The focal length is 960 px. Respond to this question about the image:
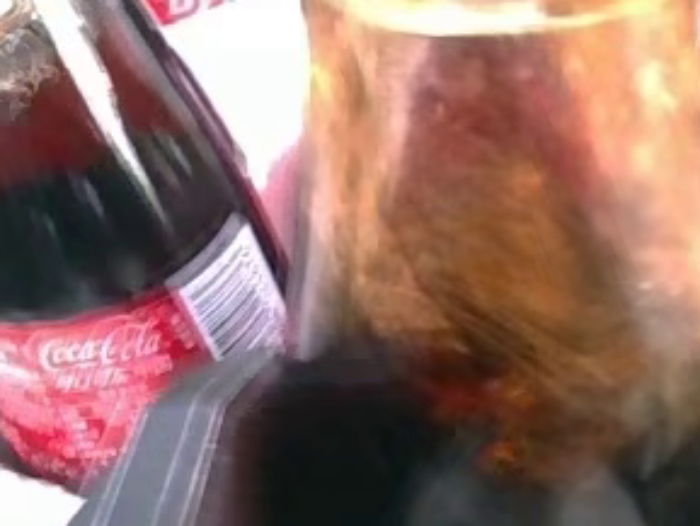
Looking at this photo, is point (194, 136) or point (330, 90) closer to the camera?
point (330, 90)

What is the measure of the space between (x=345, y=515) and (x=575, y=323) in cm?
2.7

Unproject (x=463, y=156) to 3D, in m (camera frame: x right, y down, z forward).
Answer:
(0.008, -0.007, 0.068)

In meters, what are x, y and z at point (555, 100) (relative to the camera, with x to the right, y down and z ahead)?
(0.014, -0.011, 0.065)

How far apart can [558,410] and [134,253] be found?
78 millimetres

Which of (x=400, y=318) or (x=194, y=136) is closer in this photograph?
(x=400, y=318)

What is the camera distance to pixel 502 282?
0.228 ft

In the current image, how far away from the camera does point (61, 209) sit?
0.424 feet

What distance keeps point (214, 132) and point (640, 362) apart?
0.265ft

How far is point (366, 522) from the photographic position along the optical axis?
0.261 ft

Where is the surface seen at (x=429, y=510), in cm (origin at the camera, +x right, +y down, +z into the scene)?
(0.6, 2.0, 7.6)

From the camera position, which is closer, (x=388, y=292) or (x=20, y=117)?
(x=388, y=292)

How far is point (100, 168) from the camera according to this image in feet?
0.417

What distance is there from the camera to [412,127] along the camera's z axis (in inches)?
2.68

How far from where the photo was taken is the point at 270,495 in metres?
0.086

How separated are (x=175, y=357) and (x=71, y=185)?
0.093 ft

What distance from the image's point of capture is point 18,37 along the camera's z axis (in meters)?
0.122

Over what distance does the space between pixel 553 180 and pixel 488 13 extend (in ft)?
0.040

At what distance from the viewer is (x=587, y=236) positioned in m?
0.068

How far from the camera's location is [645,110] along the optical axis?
0.217 ft

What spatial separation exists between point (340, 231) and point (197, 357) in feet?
0.227
